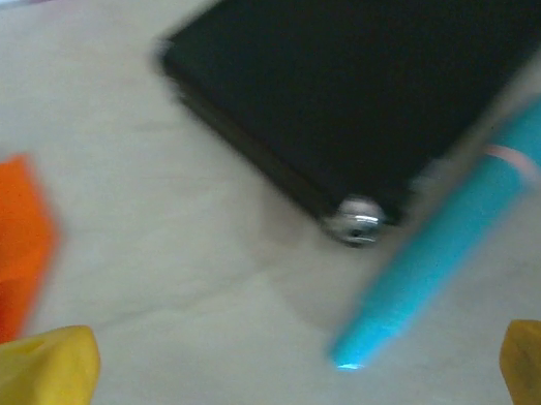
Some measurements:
[request] How far away is the teal plastic pen from the hand's fingertips in mm? Answer in JSON.
[reply] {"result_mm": 180}
